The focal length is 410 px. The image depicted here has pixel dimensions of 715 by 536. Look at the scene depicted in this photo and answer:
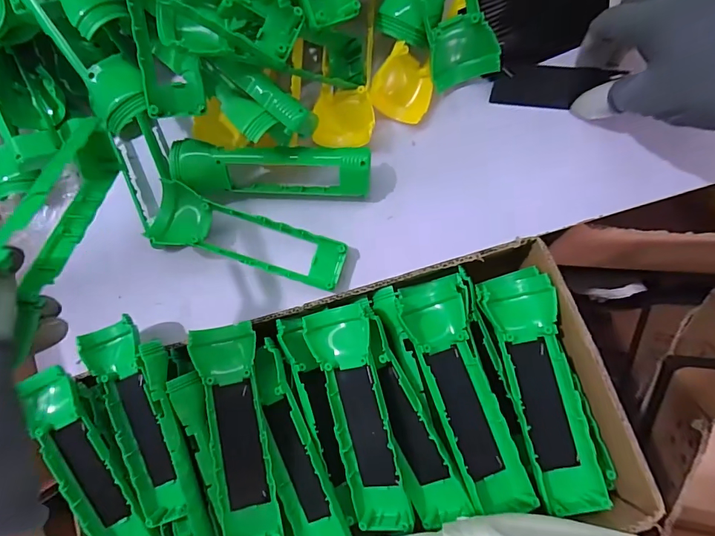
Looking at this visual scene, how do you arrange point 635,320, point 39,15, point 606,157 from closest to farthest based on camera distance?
point 39,15 → point 606,157 → point 635,320

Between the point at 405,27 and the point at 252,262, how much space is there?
8.59 inches

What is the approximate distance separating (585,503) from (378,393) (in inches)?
6.19

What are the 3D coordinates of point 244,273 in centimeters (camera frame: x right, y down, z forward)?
(-10.3, 0.5, 36.0)

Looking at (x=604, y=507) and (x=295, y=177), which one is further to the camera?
(x=295, y=177)

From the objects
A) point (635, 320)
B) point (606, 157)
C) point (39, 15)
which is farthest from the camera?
point (635, 320)

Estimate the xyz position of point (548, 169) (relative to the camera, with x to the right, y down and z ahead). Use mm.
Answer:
(150, -79, 350)

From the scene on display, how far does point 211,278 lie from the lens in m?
0.361

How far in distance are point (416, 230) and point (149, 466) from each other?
0.297m

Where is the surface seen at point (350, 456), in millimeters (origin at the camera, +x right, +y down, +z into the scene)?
(-7, 145, 318)

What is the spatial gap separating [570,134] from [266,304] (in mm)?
283

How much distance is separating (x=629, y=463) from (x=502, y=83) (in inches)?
11.43

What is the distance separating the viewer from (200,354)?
0.312 metres

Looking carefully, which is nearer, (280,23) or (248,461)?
(280,23)

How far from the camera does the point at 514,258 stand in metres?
0.385

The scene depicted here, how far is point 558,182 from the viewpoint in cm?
35.0

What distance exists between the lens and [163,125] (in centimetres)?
37.0

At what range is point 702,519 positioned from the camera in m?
0.483

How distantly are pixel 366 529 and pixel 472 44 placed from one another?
0.368m

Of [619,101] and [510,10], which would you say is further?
[510,10]

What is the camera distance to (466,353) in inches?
12.76

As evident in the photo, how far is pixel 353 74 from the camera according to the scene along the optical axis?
0.356 meters

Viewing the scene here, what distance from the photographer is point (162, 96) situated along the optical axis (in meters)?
0.287
